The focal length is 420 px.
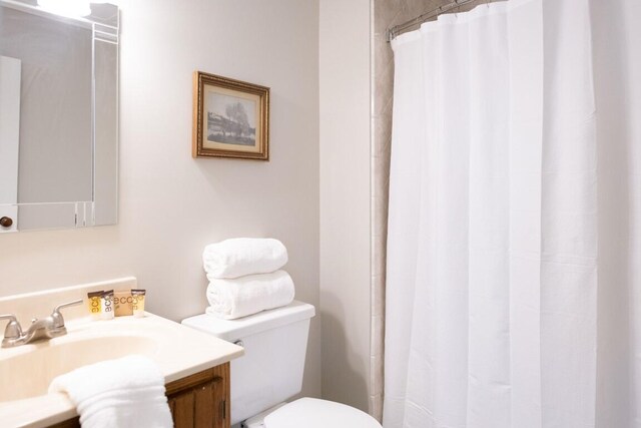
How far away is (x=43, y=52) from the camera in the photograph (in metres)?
1.18

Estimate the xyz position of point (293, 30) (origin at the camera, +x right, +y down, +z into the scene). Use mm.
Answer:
(-118, -813, 1864)

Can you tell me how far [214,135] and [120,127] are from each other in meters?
0.34

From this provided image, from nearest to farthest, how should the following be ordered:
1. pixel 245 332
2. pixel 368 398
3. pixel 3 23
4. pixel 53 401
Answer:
pixel 53 401 < pixel 3 23 < pixel 245 332 < pixel 368 398

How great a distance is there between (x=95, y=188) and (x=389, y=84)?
1.24m

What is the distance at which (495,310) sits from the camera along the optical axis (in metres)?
1.42

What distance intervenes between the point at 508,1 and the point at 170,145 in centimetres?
123

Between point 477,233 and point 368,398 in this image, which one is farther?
point 368,398

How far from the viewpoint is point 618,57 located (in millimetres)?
1217

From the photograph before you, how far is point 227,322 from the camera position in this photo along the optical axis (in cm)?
142

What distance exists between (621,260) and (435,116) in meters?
0.77

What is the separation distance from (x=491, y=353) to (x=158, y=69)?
4.82 ft

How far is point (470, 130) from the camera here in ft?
4.89

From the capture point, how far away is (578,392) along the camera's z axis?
4.00 ft

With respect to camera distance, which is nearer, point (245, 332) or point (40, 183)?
point (40, 183)

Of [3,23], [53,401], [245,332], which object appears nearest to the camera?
[53,401]

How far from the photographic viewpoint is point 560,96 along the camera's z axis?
126 cm

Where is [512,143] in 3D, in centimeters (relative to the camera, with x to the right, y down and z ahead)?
(62, -23, 135)

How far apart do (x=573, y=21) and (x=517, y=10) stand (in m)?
0.18

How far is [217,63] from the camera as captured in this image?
1586mm

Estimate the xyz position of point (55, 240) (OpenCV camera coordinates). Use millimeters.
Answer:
(-765, 75, 1214)

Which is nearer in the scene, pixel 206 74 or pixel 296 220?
pixel 206 74

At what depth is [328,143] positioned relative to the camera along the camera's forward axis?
1970 millimetres
